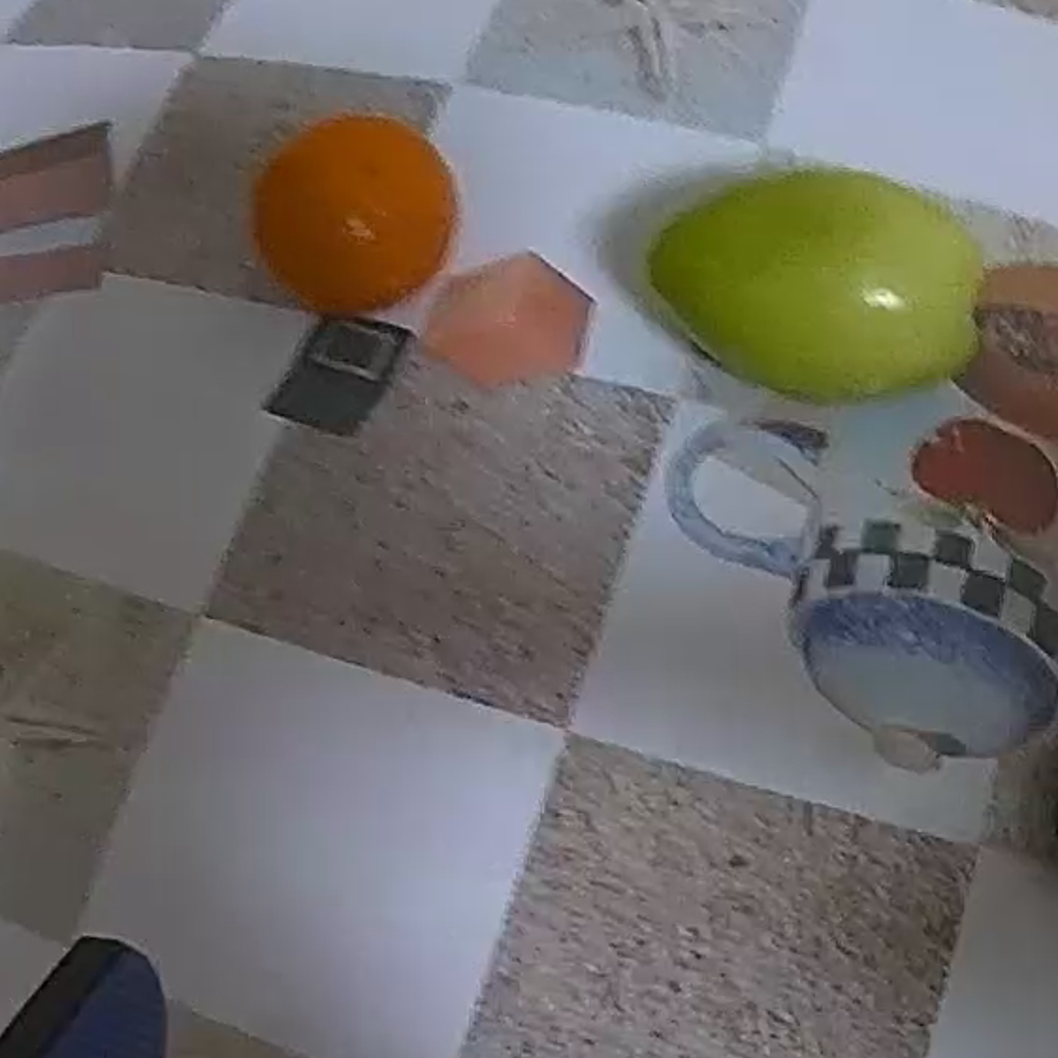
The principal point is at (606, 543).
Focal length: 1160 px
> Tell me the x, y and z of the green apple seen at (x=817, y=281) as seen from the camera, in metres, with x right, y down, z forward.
(0.029, -0.051, 0.173)
